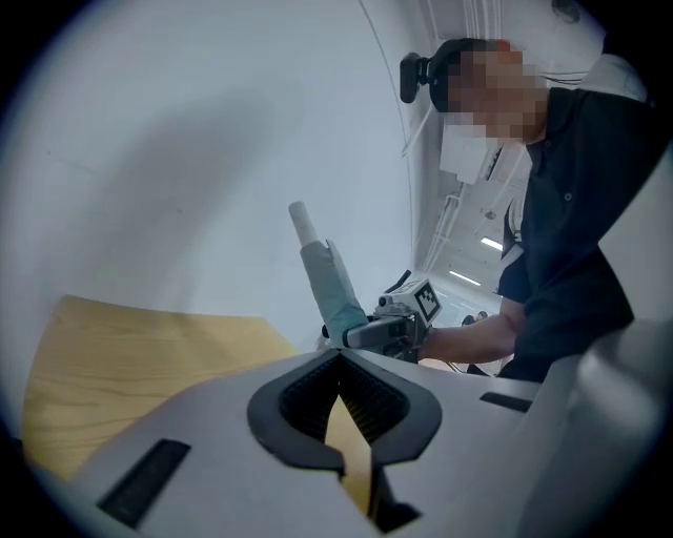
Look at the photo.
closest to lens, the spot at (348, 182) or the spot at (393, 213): spot at (348, 182)
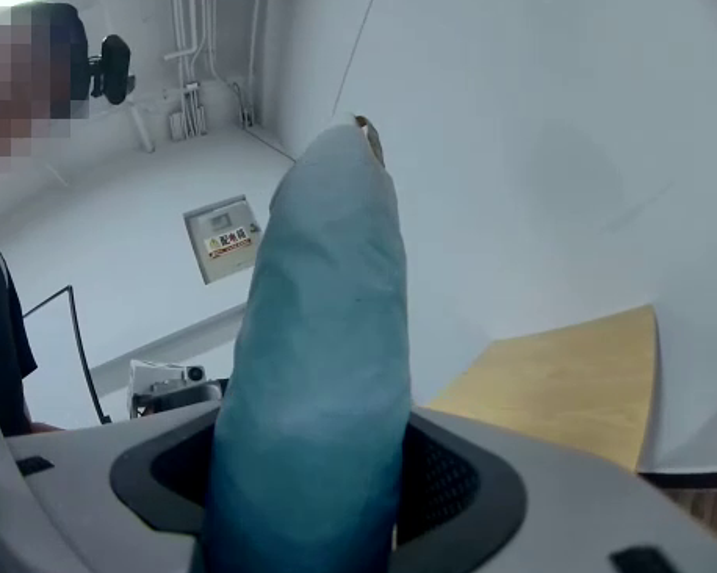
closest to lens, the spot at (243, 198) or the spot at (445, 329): spot at (445, 329)
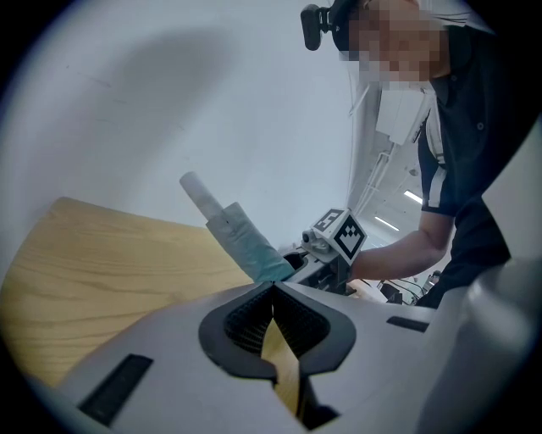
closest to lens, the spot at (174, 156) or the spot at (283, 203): spot at (174, 156)
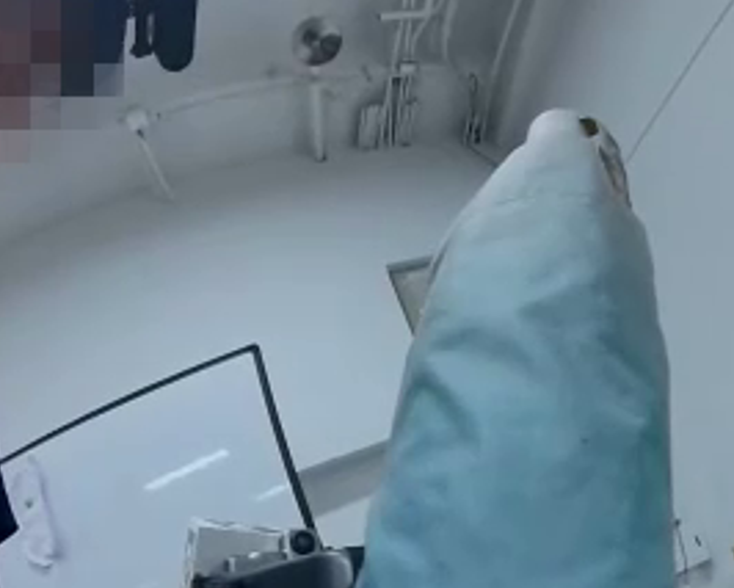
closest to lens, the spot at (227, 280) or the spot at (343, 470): spot at (343, 470)
